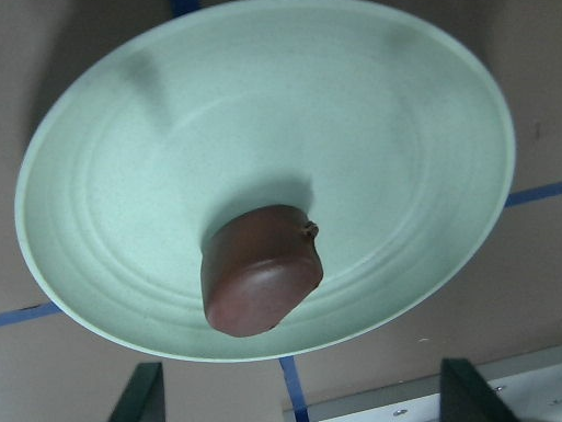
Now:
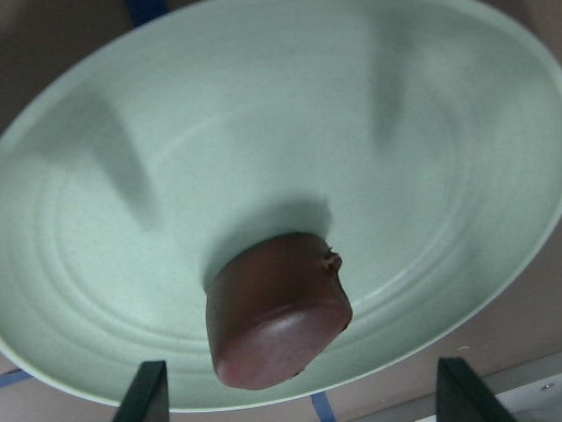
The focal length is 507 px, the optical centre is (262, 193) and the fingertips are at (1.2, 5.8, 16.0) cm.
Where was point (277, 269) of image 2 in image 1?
[265, 230]
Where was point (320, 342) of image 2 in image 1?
[294, 296]
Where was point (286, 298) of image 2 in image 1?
[269, 253]
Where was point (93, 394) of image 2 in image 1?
[98, 327]
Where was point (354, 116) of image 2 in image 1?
[337, 110]
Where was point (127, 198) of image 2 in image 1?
[148, 158]
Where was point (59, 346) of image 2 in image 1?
[75, 281]
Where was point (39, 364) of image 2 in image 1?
[60, 292]
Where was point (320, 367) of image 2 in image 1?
[293, 333]
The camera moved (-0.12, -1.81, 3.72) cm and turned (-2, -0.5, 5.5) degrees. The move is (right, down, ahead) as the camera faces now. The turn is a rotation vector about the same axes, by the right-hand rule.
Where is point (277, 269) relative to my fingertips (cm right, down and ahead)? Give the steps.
Same point in image 1: (265, 230)
Lens distortion: small
Corrected for the turn = (265, 230) rotated by (2, 0.5, -5.5) degrees = (272, 212)
Parallax in y = 212 - 269 = -57 px
Pixels from centre = 212 - 193 = 19 px
Depth = (focal length * move down - pixels from centre * move ahead) / parallax = (507 * (-1.81) - 19 * 3.72) / (-57) = (-917.67 - 70.68) / (-57) = -988.35 / (-57) = 17.3 cm
Right of the camera = (x - centre x) * depth / focal length = (277 - 262) * 17.3 / 507 = 0.5 cm
Down from the camera = (y - centre y) * depth / focal length = (269 - 193) * 17.3 / 507 = 2.6 cm
Offset = (right, down, depth) - fingertips = (0.5, 2.6, 17.3) - (1.2, 5.8, 16.0) = (-0.7, -3.2, 1.3) cm
Between the fingers? no
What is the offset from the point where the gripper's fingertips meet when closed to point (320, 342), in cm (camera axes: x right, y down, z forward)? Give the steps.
Same point in image 1: (294, 296)
Lens distortion: small
Corrected for the turn = (294, 296) rotated by (2, 0.5, -5.5) degrees = (307, 274)
Parallax in y = 274 - 342 = -68 px
Pixels from centre = 274 - 193 = 81 px
Depth = (focal length * move down - pixels from centre * move ahead) / parallax = (507 * (-1.81) - 81 * 3.72) / (-68) = (-917.67 - 301.32) / (-68) = -1218.99 / (-68) = 17.9 cm
Right of the camera = (x - centre x) * depth / focal length = (320 - 262) * 17.9 / 507 = 2.0 cm
Down from the camera = (y - centre y) * depth / focal length = (342 - 193) * 17.9 / 507 = 5.3 cm
Offset = (right, down, depth) - fingertips = (2.0, 5.3, 17.9) - (1.2, 5.8, 16.0) = (0.8, -0.5, 1.9) cm
Between the fingers? no
